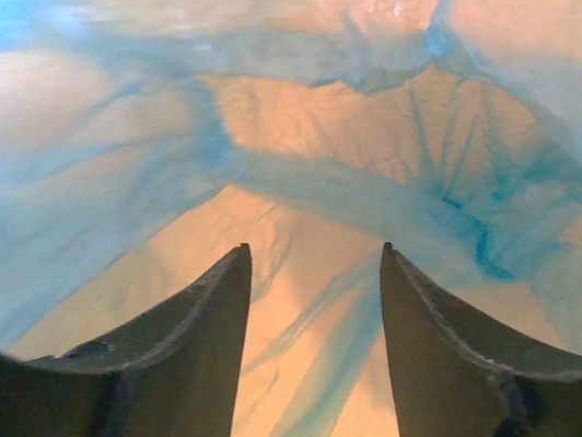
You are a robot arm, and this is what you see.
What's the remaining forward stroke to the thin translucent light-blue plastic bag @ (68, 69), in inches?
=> ~5.5 inches.
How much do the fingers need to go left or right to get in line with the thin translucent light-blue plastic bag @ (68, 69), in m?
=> Left by 0.135 metres.
